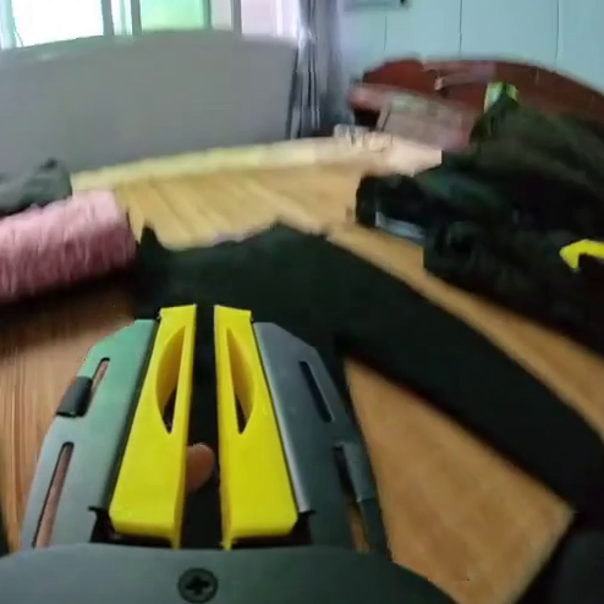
**Question:** How far away does the pants located at (389, 319) sit from the point where this was shot, in inches? Number only.
**Answer:** 22.2

**Question:** depth of point (272, 531)
Answer in inches. Number only.
**Answer:** 2.4

**Question:** depth from camera for point (296, 560)
Answer in inches. Number only.
**Answer:** 2.0

**Question:** point (34, 218) or point (109, 109) nearer to camera
**Answer:** point (34, 218)

**Question:** How far from the camera would you say point (151, 499) is, in inches? Number only.
**Answer:** 2.2

**Question:** Which is the closer of the two, point (336, 187) or point (170, 147)?
**Answer:** point (336, 187)

**Question:** what is distance between the pants located at (389, 319) and point (34, 218)
Answer in inches. Number only.
**Answer:** 26.4

